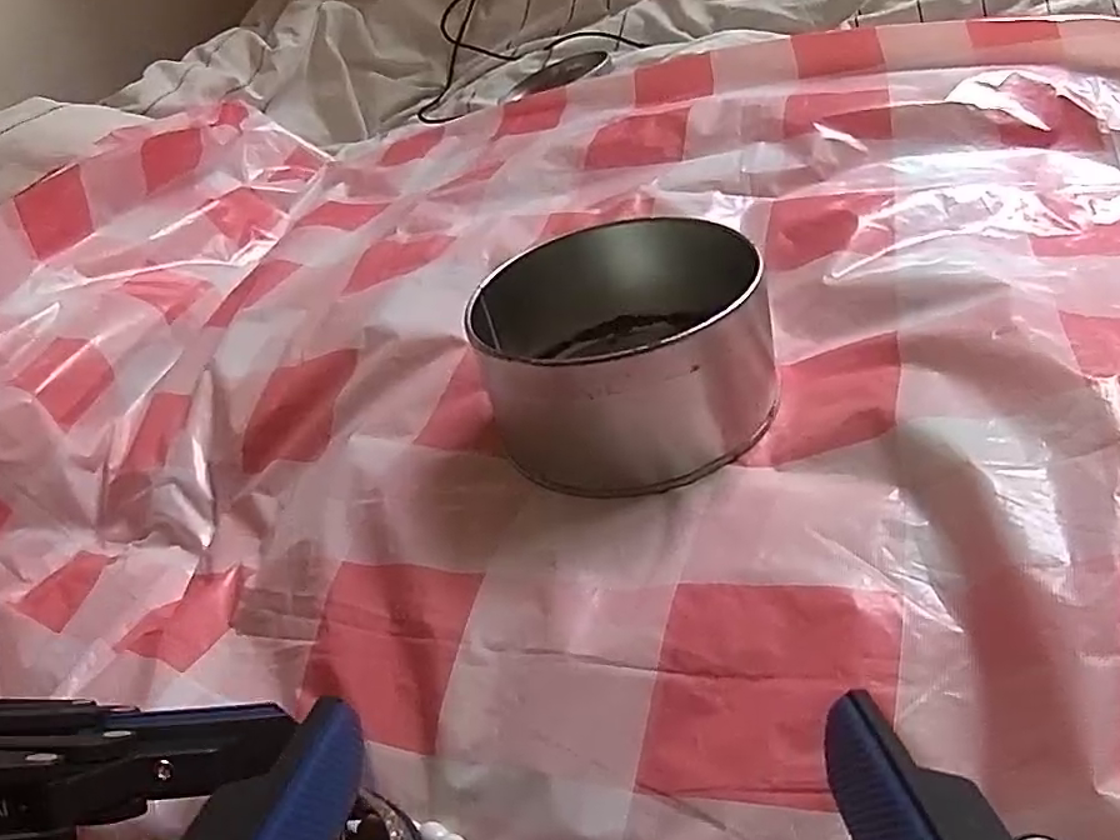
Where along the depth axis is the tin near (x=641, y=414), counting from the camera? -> 22 cm.
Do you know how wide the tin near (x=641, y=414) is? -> 9 cm.
